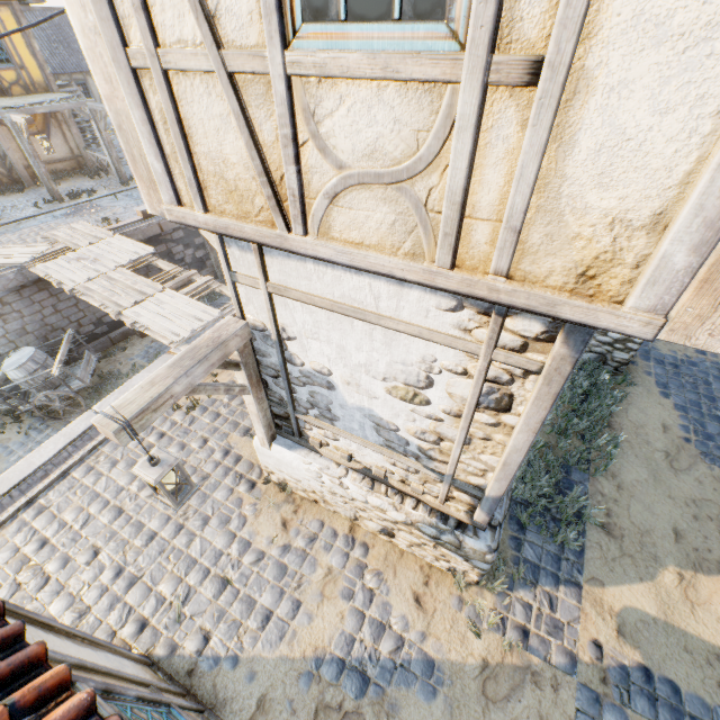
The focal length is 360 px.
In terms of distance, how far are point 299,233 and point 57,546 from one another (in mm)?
5630

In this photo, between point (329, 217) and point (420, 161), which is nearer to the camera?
point (420, 161)

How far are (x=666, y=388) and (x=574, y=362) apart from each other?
6475 mm

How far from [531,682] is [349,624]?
203 centimetres

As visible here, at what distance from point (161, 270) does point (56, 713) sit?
575 inches

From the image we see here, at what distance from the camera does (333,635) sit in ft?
13.7

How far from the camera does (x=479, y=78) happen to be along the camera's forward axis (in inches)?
58.2

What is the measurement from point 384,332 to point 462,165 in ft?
4.73

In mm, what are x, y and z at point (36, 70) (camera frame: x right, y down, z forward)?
(-13427, -12026, 14945)

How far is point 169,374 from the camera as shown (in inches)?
121

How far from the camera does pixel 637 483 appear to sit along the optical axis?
18.0ft

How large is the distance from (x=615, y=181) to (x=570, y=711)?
499 centimetres

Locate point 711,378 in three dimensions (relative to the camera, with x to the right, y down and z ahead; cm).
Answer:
(691, 36, 707)

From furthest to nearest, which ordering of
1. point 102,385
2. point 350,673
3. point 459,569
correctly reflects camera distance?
1. point 102,385
2. point 459,569
3. point 350,673

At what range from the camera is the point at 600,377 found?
23.0ft

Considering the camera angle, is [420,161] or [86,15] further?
[86,15]

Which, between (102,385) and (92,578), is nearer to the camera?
(92,578)

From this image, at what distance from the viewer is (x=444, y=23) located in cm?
145

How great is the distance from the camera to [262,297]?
11.1ft

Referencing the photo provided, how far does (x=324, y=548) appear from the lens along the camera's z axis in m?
4.86

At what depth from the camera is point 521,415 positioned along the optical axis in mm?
2781

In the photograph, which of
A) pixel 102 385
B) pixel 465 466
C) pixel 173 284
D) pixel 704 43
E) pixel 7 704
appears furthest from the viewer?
pixel 102 385

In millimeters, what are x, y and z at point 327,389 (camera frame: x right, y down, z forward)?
(-342, 318, 3836)
